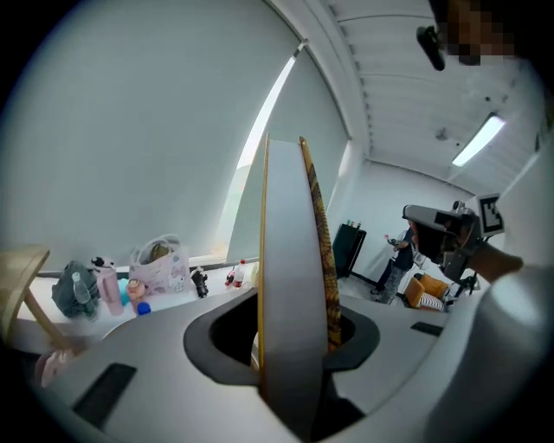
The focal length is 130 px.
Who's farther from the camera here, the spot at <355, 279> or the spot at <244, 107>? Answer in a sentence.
Between the spot at <355, 279> and the spot at <244, 107>, the object deeper in the scene is the spot at <355, 279>.
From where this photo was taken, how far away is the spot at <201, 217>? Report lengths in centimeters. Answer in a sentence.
The range from the camera to the spot at <201, 217> is 73.0cm.
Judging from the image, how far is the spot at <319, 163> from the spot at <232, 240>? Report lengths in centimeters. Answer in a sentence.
Measured point to point, the spot at <319, 163> and the spot at <232, 240> are 131.5cm apart.
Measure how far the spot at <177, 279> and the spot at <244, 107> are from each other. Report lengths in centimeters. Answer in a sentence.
The real-world distance between the spot at <177, 279> and the spot at <244, 107> is approximately 106.0cm.
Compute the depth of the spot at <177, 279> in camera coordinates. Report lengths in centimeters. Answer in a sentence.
The z-distance from the camera to the spot at <177, 279> is 55.1cm.
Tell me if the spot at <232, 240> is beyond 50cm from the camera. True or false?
true
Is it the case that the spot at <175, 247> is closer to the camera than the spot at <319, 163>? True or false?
true
